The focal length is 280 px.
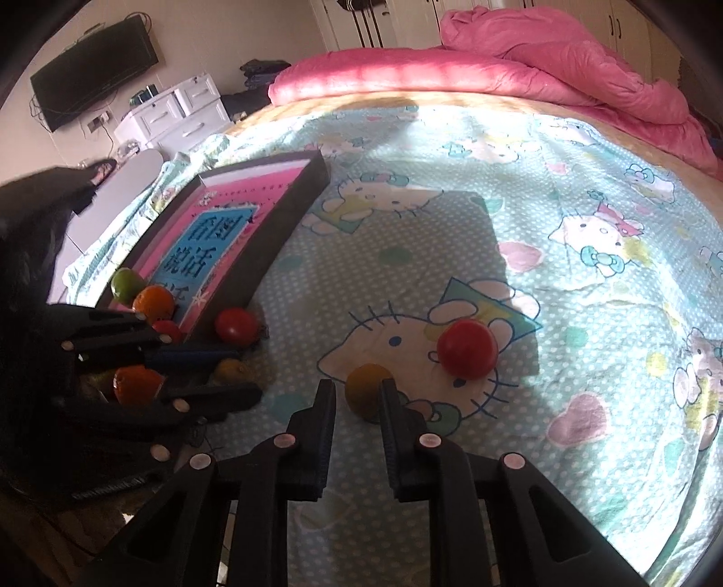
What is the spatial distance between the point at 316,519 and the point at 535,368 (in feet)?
0.453

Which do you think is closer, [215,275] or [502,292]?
[502,292]

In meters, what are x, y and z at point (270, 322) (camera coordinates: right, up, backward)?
(-0.061, -0.004, -0.188)

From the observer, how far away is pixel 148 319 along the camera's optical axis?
0.608 feet

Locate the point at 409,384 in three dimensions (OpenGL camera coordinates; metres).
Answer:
(0.028, -0.037, -0.146)

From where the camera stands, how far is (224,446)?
0.145 meters

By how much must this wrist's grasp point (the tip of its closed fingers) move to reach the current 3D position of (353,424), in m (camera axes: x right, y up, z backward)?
(-0.004, -0.021, -0.010)

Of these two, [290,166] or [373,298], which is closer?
[373,298]

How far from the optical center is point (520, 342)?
0.137 m

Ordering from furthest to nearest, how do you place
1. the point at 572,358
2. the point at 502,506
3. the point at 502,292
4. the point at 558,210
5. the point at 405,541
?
the point at 558,210 → the point at 502,292 → the point at 572,358 → the point at 405,541 → the point at 502,506

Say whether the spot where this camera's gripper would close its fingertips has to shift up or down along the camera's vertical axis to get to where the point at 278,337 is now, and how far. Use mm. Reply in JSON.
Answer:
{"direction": "up", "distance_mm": 23}

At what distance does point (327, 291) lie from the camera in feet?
0.621

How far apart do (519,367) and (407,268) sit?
98 millimetres

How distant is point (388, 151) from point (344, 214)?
0.136 meters

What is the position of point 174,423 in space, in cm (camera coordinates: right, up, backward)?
(-7.5, -4.4, -8.9)

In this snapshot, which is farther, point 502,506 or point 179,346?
point 179,346

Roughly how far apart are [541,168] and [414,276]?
0.217 meters

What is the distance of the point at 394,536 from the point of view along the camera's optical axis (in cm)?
9.7

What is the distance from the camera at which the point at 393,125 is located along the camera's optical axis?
347mm

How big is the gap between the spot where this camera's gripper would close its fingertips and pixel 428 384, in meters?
0.039

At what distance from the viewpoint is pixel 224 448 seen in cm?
14.4

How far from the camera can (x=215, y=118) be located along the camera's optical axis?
1144mm

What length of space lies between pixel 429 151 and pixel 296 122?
0.337 metres

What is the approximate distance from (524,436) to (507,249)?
5.07 inches

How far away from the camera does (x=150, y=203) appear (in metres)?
0.387

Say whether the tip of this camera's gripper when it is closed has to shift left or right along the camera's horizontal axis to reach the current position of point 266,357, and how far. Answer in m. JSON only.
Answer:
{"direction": "left", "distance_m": 0.062}

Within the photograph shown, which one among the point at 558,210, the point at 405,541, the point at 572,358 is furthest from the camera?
the point at 558,210
